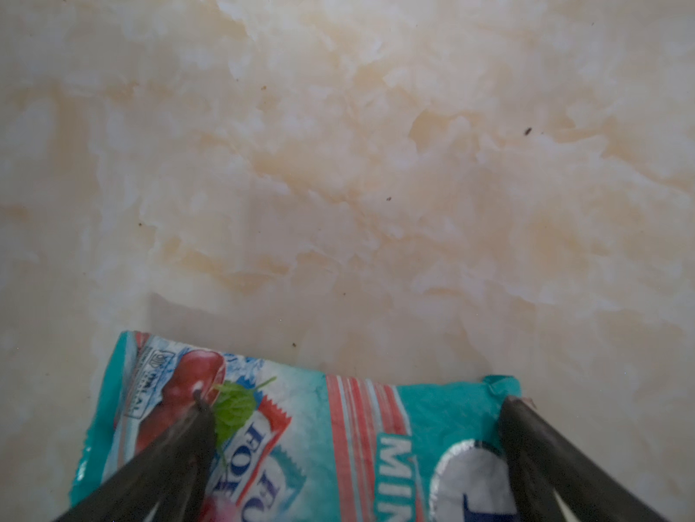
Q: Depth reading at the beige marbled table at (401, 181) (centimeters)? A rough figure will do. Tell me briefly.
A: Around 13cm.
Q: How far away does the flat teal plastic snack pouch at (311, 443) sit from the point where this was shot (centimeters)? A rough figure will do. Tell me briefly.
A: Close to 9cm.
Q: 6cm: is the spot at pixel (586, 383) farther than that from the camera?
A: yes
